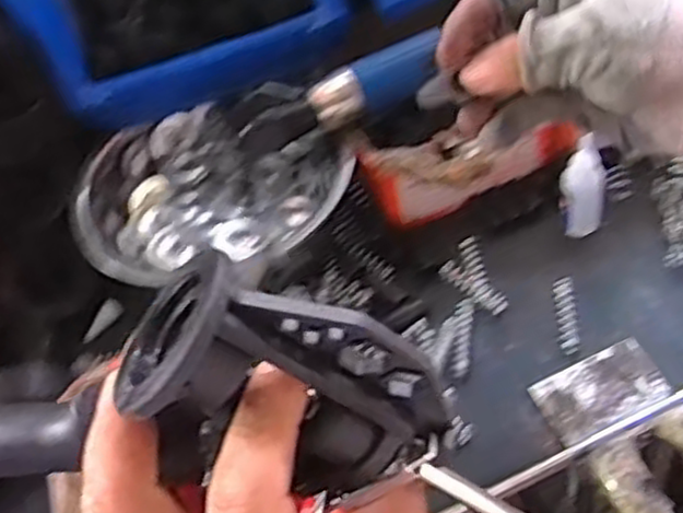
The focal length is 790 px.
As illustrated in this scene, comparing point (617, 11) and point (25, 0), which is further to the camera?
point (25, 0)

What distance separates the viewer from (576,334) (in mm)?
493

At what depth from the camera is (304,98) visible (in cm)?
53.1

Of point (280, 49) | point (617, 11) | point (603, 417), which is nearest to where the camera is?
point (617, 11)

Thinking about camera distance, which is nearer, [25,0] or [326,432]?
[326,432]

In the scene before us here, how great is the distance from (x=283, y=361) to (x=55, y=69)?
16.07 inches

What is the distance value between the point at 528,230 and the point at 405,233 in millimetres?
89

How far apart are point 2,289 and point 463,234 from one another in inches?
12.36

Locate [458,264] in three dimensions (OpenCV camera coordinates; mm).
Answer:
(84, 6, 544)

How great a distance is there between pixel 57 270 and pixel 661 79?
0.432 metres

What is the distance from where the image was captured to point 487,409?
485 millimetres

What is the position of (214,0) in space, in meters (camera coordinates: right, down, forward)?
(-0.085, -0.179, 0.591)

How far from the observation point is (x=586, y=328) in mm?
496

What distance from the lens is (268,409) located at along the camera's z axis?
0.678ft

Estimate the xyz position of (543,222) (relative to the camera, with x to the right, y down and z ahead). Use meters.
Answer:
(0.150, -0.024, 0.563)

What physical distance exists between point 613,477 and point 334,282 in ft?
0.757

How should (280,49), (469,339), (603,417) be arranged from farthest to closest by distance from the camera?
(280,49)
(469,339)
(603,417)

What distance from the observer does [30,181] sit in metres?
0.558

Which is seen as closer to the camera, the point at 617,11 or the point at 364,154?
the point at 617,11

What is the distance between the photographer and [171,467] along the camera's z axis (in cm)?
23.2

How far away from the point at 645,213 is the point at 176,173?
0.343m

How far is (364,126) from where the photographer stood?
21.28 inches

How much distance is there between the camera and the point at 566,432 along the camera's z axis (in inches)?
18.08
